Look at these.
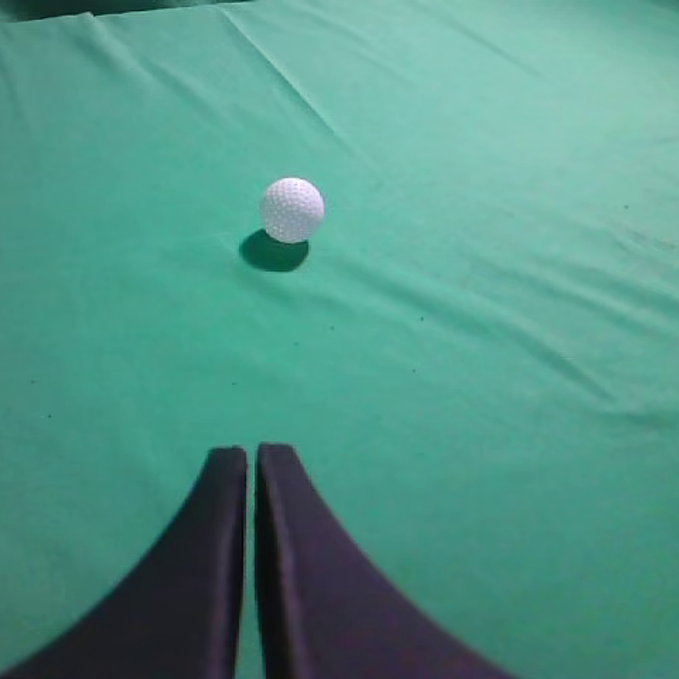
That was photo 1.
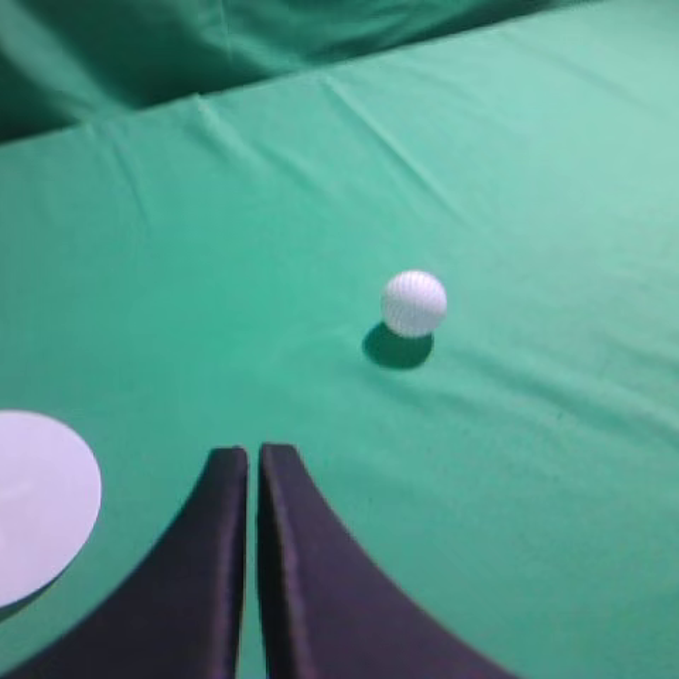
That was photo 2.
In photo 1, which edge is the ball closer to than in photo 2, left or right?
left
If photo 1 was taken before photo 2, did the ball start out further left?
yes
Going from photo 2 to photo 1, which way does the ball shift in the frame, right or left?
left
